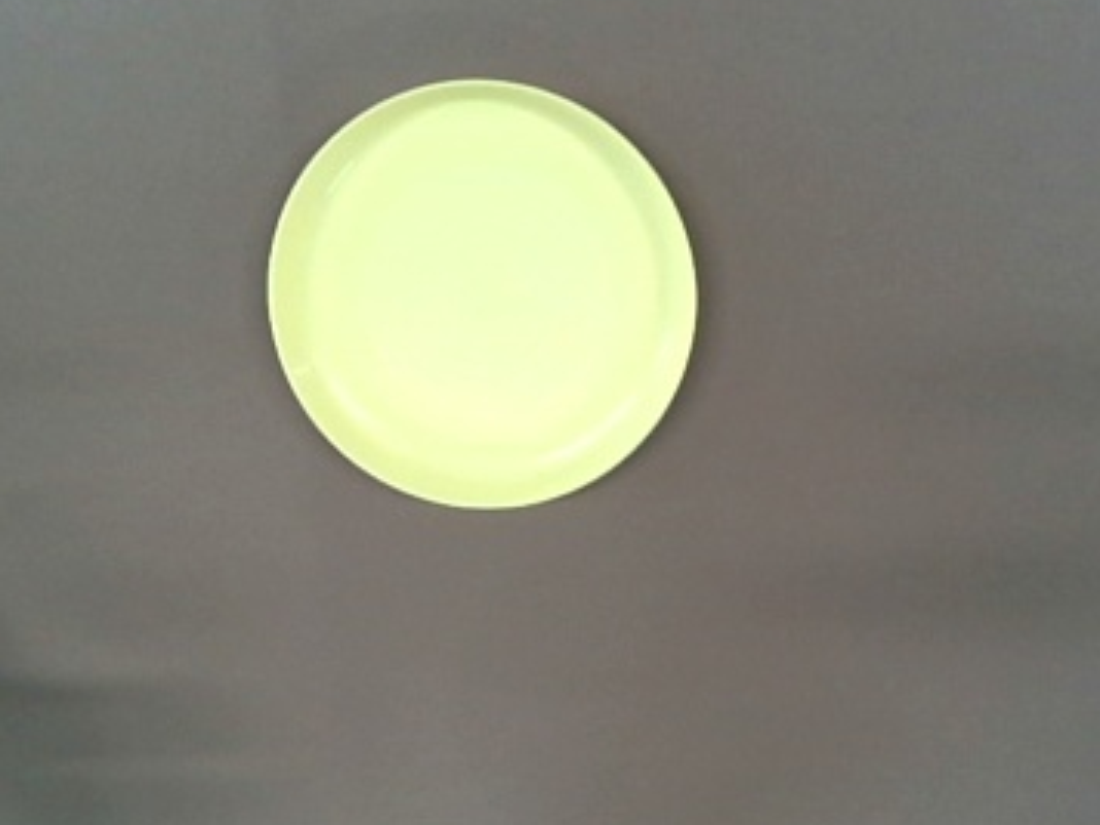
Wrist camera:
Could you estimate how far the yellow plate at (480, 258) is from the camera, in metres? It's roughly 0.524 metres from the lens.
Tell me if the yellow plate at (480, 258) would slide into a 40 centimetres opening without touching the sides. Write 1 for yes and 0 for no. 1
